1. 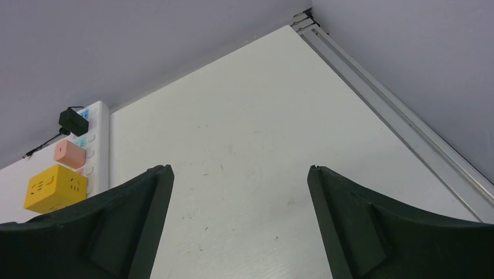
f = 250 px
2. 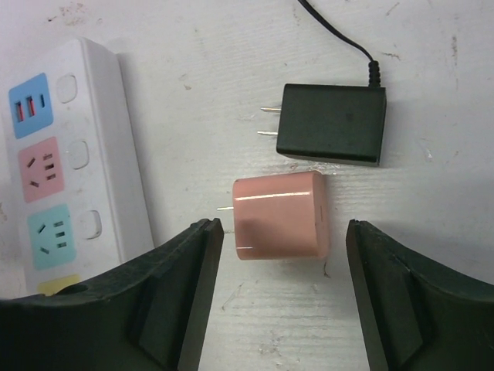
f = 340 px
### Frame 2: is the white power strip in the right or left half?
Left.

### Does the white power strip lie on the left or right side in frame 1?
Left.

